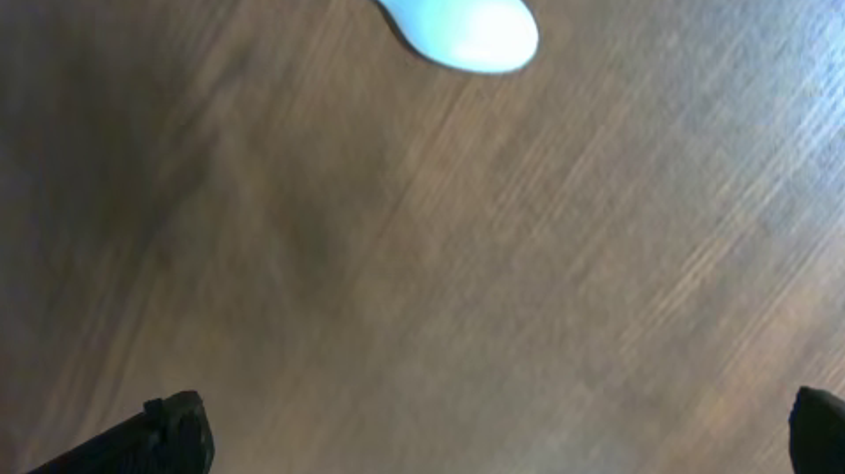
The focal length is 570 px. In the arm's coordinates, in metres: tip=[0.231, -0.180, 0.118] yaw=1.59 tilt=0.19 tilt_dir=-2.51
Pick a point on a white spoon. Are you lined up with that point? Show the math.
White spoon: at (461, 14)
Spot straight below the gripper: (524, 217)
Offset right in the picture ≈ -0.023 m
Offset up in the picture ≈ 0.071 m
Picture right, in the arm's axes = (cos(yaw), sin(yaw)) = (cos(1.59), sin(1.59)) = (-0.019, 1.000)
Picture up, in the arm's axes = (-sin(yaw), cos(yaw)) = (-1.000, -0.019)
Move = offset right × picture right + offset up × picture up = -0.023 × (-0.019, 1.000) + 0.071 × (-1.000, -0.019) = (-0.071, -0.024) m
Goal = tip + move = (0.231, -0.180) + (-0.071, -0.024) = (0.160, -0.204) m
Distance to move = √((-0.071)² + (-0.024)²) = 0.075 m
Lined up (within 0.02 m)? 0.075 ≥ 0.02, so no
